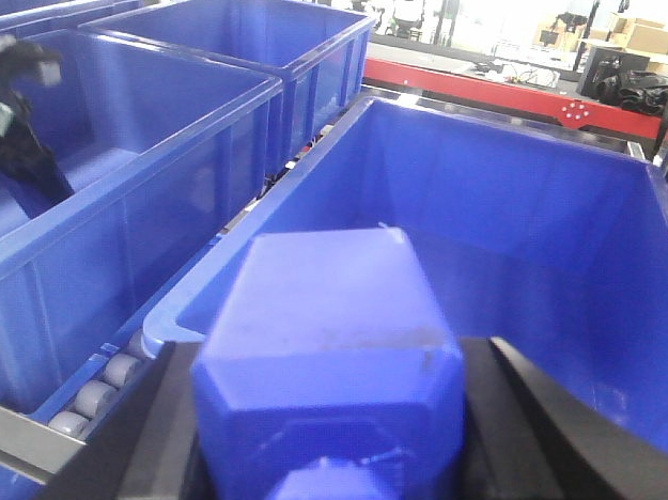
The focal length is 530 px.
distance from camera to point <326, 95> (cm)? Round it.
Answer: About 89 cm
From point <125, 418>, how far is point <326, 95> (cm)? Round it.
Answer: About 85 cm
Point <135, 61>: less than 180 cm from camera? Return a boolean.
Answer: True
